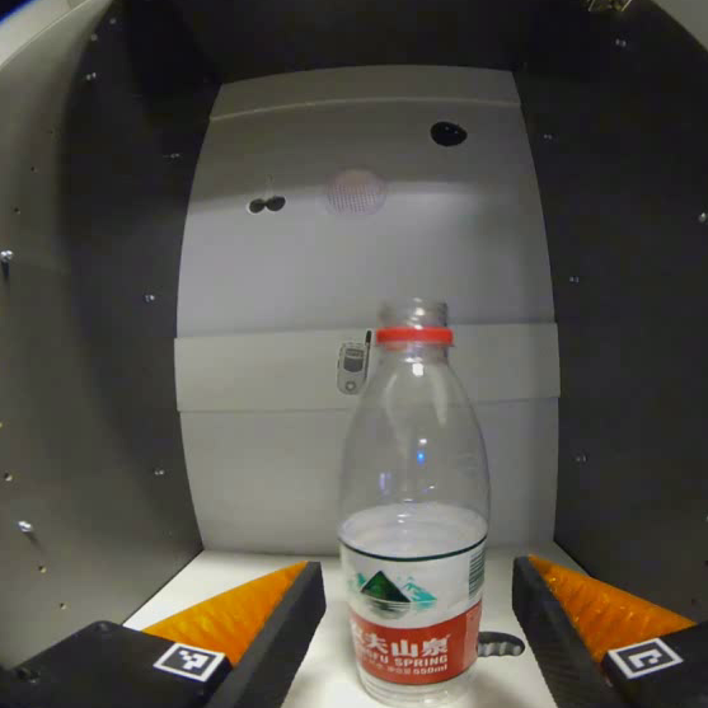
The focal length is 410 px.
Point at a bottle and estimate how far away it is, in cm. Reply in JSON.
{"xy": [413, 483], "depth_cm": 14.2}
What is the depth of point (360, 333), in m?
0.33
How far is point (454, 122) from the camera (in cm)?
35.7
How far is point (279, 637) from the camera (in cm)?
9.0
